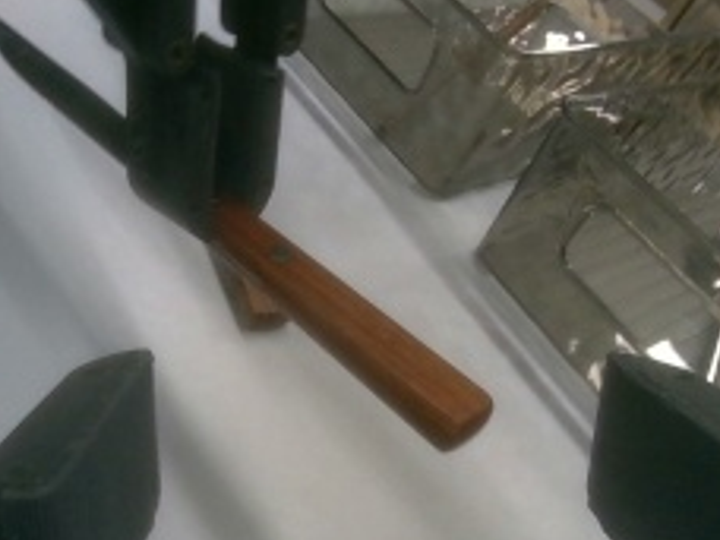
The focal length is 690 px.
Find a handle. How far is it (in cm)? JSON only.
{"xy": [443, 405], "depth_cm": 14.2}
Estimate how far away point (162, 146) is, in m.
0.15
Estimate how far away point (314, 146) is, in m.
0.32
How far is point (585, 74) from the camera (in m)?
0.29
